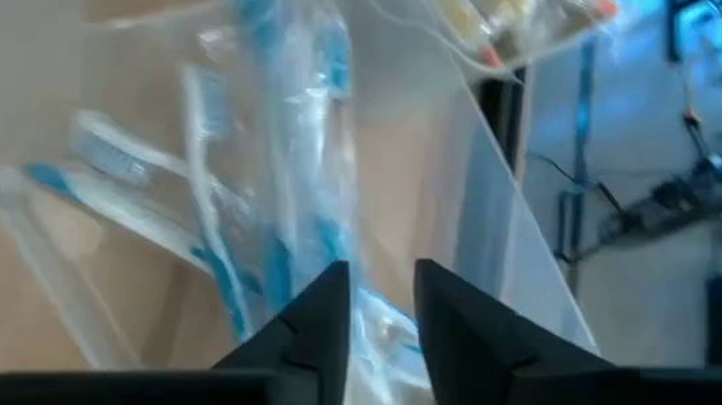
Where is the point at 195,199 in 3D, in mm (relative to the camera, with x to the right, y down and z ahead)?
(-60, -1, 157)

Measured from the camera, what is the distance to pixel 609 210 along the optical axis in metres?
1.849

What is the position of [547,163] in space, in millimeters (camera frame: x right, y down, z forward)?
(719, -151, 1710)

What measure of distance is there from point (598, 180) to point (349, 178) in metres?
1.974

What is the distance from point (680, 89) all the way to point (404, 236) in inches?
115.11

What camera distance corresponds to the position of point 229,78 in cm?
16.7

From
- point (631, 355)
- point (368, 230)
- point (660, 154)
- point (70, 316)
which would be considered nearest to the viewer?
point (70, 316)

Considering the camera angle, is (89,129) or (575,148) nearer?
(89,129)

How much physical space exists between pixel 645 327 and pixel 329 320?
7.284ft

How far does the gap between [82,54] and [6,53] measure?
24 millimetres

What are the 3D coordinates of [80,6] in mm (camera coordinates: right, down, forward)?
(-111, -78, 168)

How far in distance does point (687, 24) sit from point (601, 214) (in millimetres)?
1724

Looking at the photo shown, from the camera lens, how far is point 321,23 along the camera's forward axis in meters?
0.157

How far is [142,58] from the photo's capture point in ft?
0.580

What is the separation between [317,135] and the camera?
0.160 meters

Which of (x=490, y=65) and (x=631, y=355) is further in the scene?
(x=631, y=355)

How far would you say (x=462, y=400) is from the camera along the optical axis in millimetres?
75

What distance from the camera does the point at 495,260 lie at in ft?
0.796

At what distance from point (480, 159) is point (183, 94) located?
0.168 m

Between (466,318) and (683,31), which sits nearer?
(466,318)

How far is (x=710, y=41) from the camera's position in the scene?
2821 mm

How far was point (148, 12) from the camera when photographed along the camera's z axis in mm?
181

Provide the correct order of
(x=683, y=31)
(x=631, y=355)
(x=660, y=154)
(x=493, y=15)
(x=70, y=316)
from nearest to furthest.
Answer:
(x=70, y=316)
(x=493, y=15)
(x=631, y=355)
(x=660, y=154)
(x=683, y=31)
